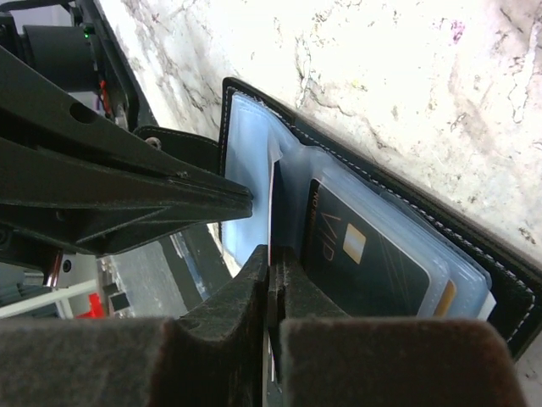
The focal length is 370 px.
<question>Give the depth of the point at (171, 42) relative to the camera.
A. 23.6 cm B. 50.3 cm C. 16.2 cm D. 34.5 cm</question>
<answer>A</answer>
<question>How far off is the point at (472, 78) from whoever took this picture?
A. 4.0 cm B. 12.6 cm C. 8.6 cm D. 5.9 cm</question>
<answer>C</answer>
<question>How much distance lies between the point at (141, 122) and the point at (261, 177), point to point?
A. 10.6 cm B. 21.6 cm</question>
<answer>B</answer>
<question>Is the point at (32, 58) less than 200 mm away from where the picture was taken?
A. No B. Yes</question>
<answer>A</answer>
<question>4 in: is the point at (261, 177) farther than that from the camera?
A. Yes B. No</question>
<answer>A</answer>
